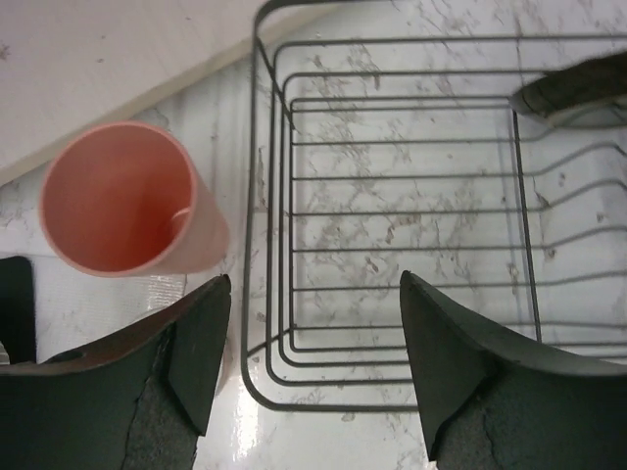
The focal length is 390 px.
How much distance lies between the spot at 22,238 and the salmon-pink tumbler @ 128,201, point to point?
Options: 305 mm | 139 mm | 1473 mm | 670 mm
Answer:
139 mm
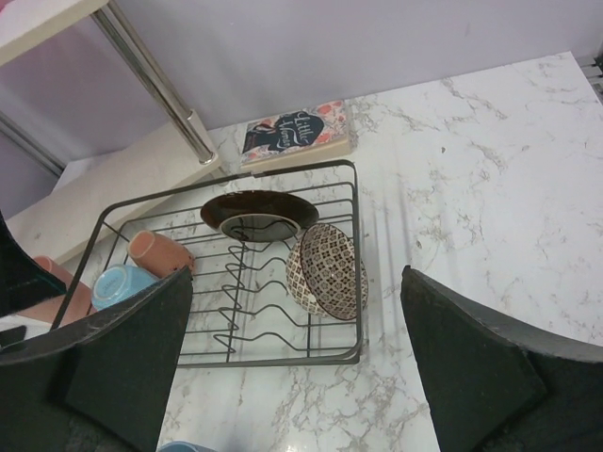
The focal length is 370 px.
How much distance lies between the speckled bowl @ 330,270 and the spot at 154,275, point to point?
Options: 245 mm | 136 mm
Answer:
245 mm
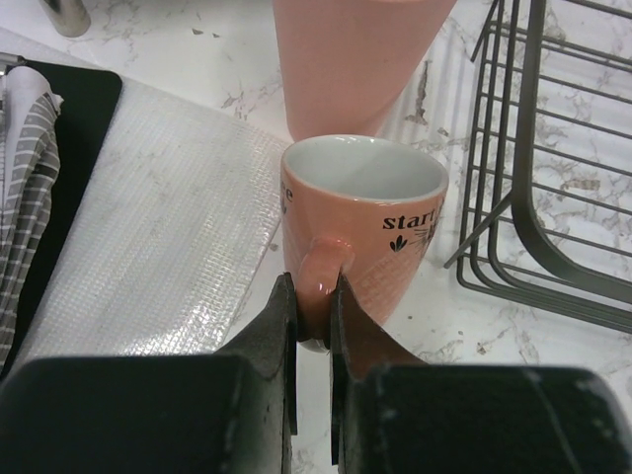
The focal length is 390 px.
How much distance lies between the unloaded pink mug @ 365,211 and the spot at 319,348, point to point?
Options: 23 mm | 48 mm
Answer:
48 mm
